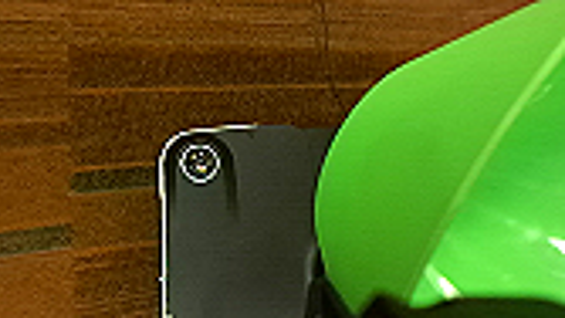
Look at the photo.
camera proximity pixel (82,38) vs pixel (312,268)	Pixel (312,268).
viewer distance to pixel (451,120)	9 cm.
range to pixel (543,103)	15 cm.
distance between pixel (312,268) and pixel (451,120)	39 cm.
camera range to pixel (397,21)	94 cm.
